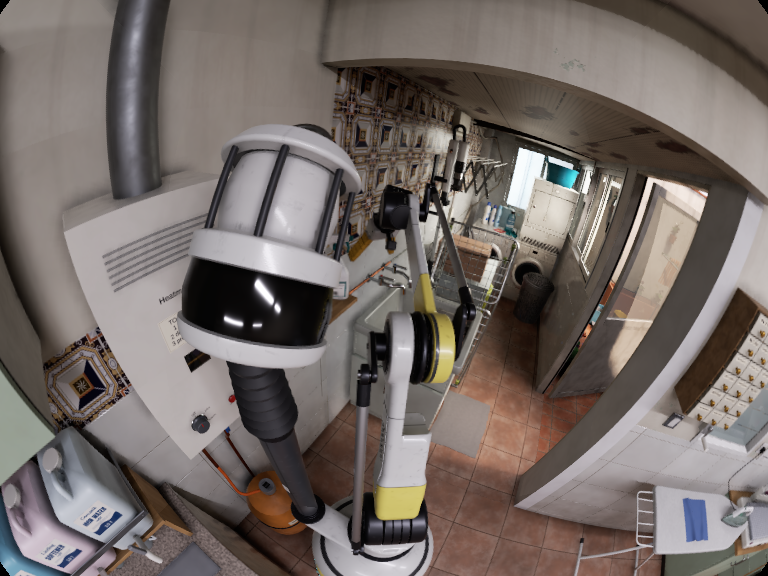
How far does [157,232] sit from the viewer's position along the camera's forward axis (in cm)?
35.1

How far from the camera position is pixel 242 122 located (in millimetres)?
603

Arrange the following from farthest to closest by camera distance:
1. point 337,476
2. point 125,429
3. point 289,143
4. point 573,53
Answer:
point 337,476 > point 125,429 > point 573,53 > point 289,143

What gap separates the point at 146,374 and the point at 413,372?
1.613ft

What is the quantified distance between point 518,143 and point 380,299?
3374mm

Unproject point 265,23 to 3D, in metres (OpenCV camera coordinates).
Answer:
(-0.320, -0.715, 0.482)

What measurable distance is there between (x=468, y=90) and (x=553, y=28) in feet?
2.913

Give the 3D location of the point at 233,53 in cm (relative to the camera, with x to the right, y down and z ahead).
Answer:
(-37.6, -58.6, 46.7)

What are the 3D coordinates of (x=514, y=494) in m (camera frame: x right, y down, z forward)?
(0.914, 1.446, 1.476)

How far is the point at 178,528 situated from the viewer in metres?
0.460

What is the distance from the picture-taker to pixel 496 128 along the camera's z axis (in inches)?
103.85

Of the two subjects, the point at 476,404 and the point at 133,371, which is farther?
the point at 476,404

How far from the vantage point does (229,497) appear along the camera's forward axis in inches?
39.92

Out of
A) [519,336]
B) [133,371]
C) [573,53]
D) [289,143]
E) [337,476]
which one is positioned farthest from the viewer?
[519,336]

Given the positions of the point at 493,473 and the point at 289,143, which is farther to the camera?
the point at 493,473

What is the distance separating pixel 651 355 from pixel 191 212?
153.3cm

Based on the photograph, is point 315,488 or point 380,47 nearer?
point 380,47

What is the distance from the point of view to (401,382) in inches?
14.29

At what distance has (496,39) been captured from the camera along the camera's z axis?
48.5 cm

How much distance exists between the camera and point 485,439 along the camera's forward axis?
1.890 meters

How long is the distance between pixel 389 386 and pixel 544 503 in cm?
184.1

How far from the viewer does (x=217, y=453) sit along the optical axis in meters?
0.893

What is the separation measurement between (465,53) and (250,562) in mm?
1743
